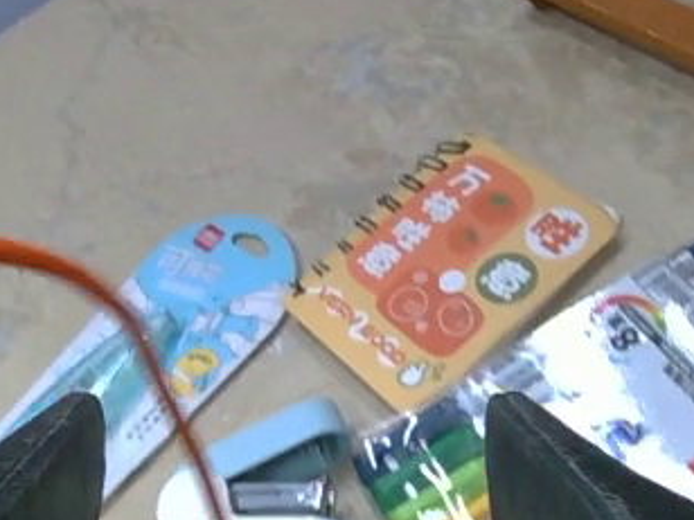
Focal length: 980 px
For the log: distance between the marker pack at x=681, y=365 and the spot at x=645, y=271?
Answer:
I get 0.039 meters.
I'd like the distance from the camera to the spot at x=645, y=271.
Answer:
I'd estimate 0.332 meters.
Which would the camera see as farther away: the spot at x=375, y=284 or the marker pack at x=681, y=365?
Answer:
Looks like the spot at x=375, y=284.
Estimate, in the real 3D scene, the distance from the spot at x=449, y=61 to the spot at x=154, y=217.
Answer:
Close to 0.150 meters.
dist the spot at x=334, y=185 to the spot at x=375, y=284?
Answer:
That's roughly 0.070 meters.
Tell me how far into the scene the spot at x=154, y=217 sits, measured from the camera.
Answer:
Its depth is about 0.447 meters.
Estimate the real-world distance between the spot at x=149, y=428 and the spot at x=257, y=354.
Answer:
The distance is about 0.050 meters.
